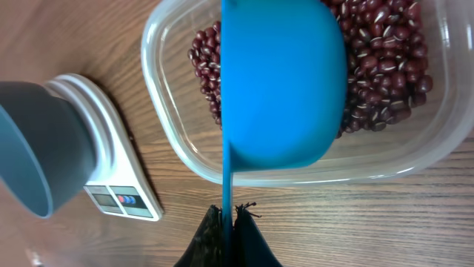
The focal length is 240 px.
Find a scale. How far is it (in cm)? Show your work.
Position in the image: (117, 188)
Edges: (66, 74), (131, 217)
Apparent size = √((131 - 66)² + (217 - 74)²) = 157 px
Actual size ≈ 21.6 cm
Depth = focal length · actual size / apparent size = 240 · 21.6 / 157 = 33.0 cm
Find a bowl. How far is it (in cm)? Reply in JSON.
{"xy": [367, 156], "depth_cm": 17.5}
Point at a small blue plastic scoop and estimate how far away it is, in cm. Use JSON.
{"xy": [284, 73], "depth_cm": 9.5}
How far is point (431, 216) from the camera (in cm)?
16.8
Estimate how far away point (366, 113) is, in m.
0.127
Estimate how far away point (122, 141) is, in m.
0.294
